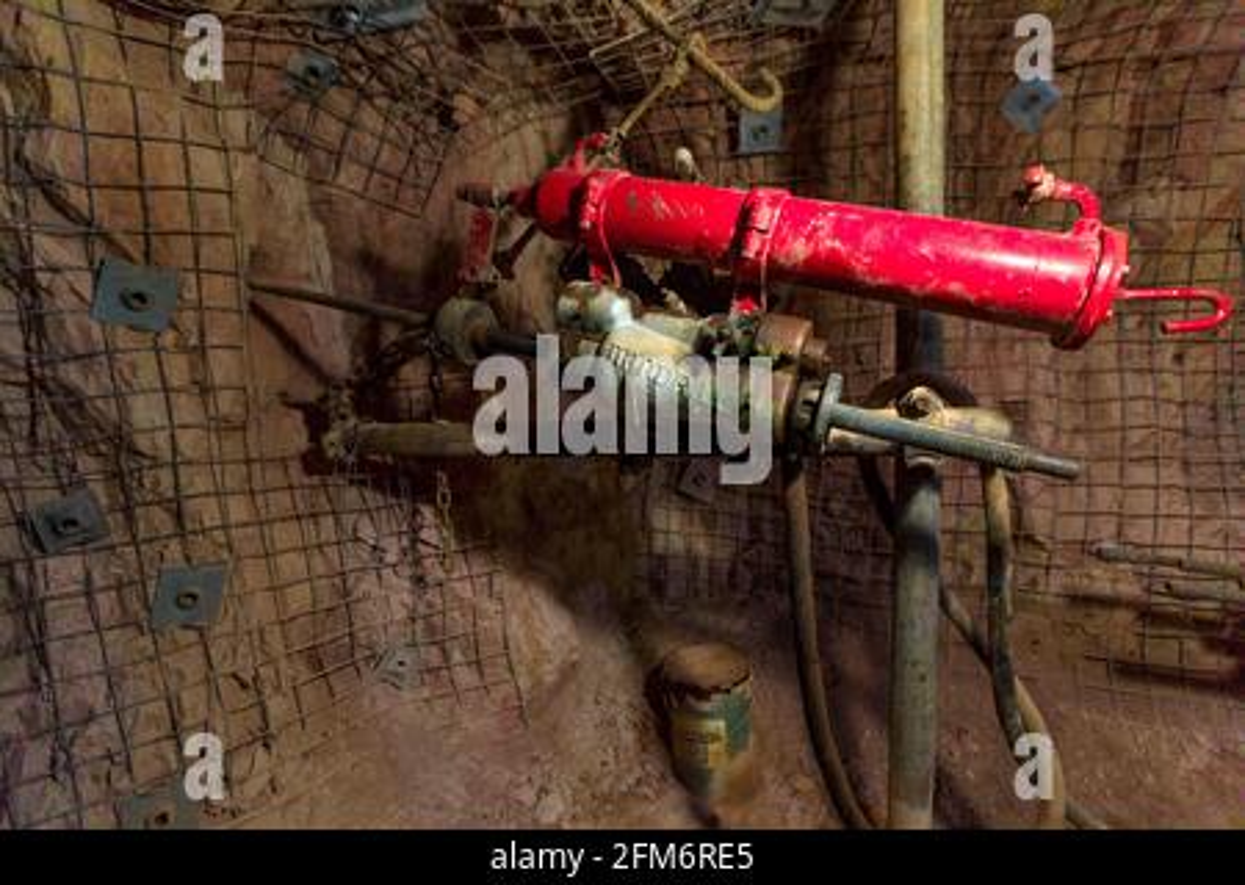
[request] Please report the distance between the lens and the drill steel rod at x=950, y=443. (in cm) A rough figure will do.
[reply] The camera is separated from the drill steel rod at x=950, y=443 by 109 cm.
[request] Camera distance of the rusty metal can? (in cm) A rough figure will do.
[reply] The rusty metal can is at a depth of 161 cm.
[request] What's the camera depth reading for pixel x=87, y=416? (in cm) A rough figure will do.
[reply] From where the picture was taken, pixel x=87, y=416 is about 141 cm away.
